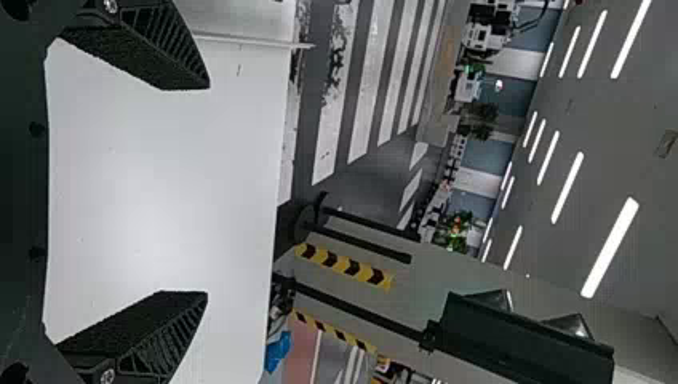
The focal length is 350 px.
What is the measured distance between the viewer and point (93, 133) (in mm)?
338

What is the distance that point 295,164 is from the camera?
2.389 meters

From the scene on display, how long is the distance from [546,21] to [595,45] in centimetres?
746.2

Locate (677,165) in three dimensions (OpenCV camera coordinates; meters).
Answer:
(2.877, -0.211, 2.929)

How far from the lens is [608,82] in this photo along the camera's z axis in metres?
5.281

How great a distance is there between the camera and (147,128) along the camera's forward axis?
15.44 inches

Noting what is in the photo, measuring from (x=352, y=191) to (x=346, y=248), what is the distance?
105.1 centimetres

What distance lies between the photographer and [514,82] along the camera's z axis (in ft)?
45.159

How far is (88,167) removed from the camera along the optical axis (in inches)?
13.49

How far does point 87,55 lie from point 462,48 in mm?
9490

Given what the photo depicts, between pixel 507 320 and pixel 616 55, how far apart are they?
19.045ft

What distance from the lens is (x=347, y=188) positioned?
11.957 ft

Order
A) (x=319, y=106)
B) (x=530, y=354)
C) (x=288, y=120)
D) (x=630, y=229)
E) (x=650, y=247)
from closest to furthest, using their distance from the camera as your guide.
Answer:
(x=530, y=354)
(x=288, y=120)
(x=319, y=106)
(x=650, y=247)
(x=630, y=229)

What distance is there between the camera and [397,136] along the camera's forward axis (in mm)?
5077

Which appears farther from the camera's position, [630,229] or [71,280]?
[630,229]

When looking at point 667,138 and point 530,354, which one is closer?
point 530,354

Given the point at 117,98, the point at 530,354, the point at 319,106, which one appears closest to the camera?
the point at 117,98

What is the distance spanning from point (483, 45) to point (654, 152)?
5.777 meters

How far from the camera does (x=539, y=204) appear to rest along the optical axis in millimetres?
7266

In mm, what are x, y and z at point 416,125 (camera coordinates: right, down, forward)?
(1393, -1168, 6248)

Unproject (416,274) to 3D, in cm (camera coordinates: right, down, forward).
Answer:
(61.1, 66.4, 273.7)

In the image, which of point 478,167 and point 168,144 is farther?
point 478,167

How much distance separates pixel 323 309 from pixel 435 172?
33.806 ft
